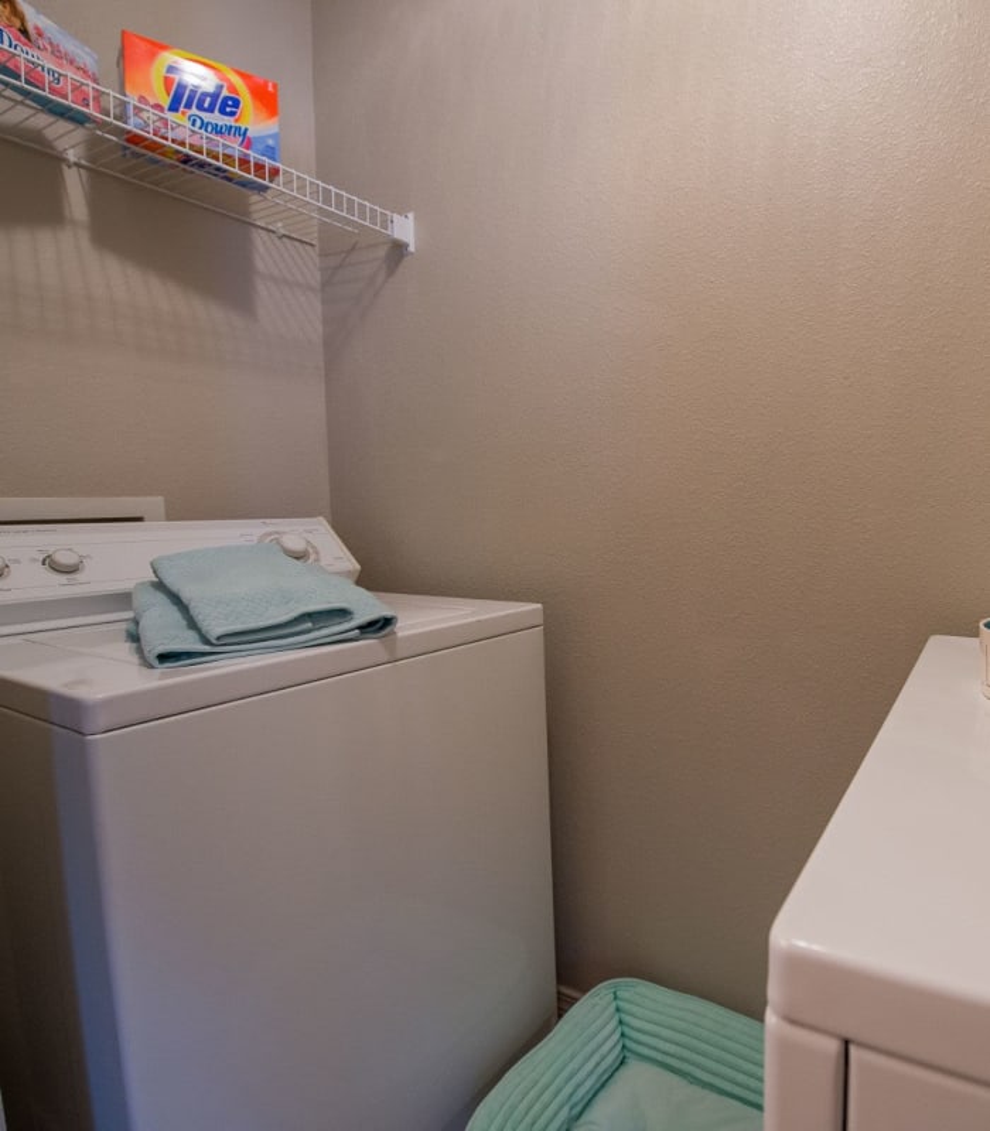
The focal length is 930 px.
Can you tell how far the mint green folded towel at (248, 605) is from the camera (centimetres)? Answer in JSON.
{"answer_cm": 116.6}
